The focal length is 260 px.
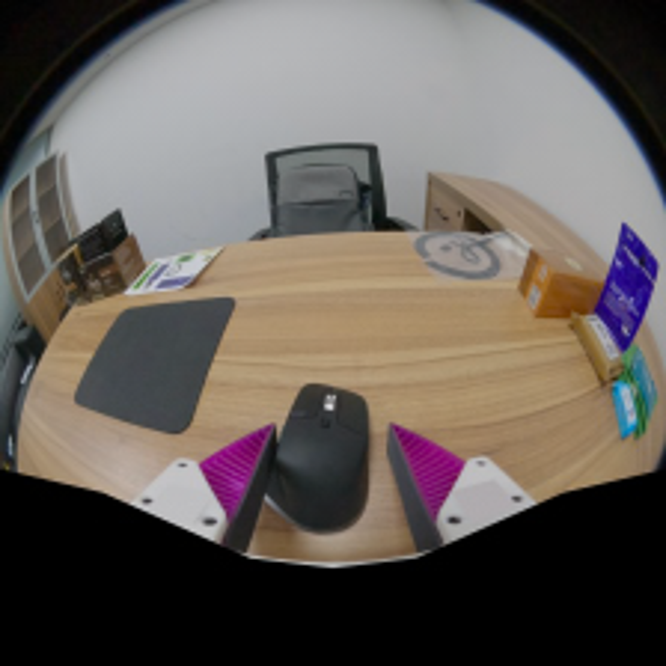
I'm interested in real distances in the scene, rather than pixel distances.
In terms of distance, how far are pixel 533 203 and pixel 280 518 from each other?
130.4 centimetres

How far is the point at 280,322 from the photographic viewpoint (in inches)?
12.01

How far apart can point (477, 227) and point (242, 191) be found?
1.352m

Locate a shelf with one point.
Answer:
[43,224]

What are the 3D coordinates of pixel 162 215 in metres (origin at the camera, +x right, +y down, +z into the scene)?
(-1.238, -0.840, 1.430)

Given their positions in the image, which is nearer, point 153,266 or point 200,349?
point 200,349

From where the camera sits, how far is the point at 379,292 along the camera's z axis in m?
0.333

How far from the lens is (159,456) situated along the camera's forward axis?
0.605 feet

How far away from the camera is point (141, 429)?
0.667 feet

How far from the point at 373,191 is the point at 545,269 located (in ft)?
2.419

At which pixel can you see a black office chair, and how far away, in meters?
(322, 194), 0.761 meters

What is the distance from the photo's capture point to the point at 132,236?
1.349 feet

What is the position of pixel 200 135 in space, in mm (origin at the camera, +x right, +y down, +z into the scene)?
(-817, -1210, 1075)

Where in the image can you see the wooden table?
(358, 313)

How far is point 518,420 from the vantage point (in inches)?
7.40

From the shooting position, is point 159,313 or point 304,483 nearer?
point 304,483

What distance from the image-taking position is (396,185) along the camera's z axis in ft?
4.539

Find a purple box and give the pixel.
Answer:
(628, 283)

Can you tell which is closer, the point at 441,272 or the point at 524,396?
the point at 524,396

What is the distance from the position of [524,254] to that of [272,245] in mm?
502

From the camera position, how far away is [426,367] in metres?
0.245

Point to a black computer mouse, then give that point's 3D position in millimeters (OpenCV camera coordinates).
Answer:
(322, 456), at (-6, 73, 141)

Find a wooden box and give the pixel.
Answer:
(557, 286)
